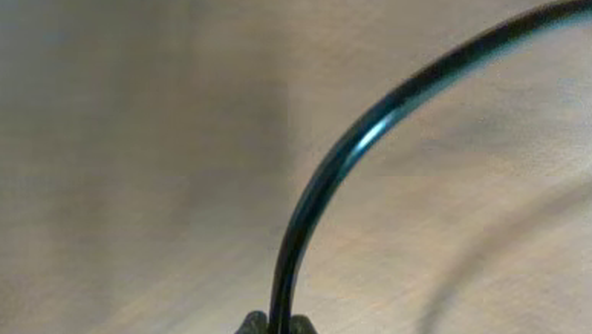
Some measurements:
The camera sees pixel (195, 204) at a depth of seven inches.
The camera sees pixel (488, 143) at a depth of five inches.
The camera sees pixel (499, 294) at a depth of six inches.
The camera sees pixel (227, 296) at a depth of seven inches.
